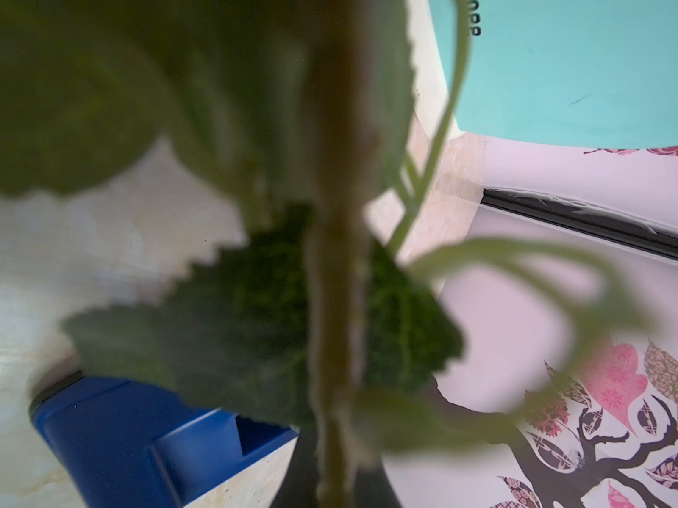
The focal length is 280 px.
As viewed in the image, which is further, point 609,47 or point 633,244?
point 633,244

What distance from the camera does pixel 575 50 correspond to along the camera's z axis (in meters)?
0.136

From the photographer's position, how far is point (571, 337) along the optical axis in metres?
0.645

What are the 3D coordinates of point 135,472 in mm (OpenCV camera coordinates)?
(-69, 69, 95)

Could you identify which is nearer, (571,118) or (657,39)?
(657,39)

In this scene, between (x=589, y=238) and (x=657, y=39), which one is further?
(x=589, y=238)

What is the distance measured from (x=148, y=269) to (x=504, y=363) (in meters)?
0.746

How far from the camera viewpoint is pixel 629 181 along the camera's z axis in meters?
0.550

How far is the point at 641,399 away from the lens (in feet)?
1.856

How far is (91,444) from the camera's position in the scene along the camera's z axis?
92 mm

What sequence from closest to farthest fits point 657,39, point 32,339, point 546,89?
point 32,339
point 657,39
point 546,89

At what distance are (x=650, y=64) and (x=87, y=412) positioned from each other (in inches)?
10.21

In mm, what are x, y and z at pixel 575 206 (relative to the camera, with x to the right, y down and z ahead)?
(559, -107, 690)

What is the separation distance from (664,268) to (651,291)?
52mm

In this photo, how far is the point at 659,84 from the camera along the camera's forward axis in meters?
0.134

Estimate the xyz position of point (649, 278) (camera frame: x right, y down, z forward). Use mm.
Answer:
(643, 47, 612)

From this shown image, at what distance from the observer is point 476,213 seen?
78.9 centimetres

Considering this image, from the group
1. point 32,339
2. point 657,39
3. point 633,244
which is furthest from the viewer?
point 633,244

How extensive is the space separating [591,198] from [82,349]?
2.805 feet

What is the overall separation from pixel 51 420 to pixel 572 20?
24.6 cm

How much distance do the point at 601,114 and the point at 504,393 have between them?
64.3cm

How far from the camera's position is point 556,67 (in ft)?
0.483

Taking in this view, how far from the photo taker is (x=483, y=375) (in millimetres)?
673
